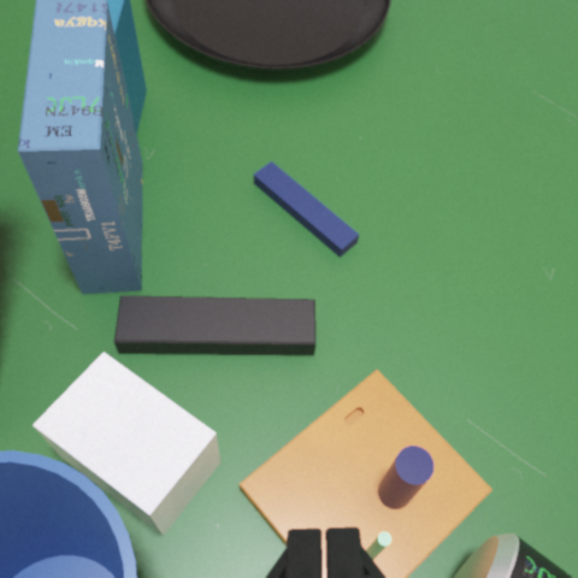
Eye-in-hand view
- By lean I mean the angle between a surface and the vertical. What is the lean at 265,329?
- around 90°
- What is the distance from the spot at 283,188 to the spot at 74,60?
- around 12 cm
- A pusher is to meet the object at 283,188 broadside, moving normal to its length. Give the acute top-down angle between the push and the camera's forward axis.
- around 45°
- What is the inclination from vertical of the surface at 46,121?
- around 90°
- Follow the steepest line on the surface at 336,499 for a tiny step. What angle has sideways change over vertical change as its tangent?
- around 90°
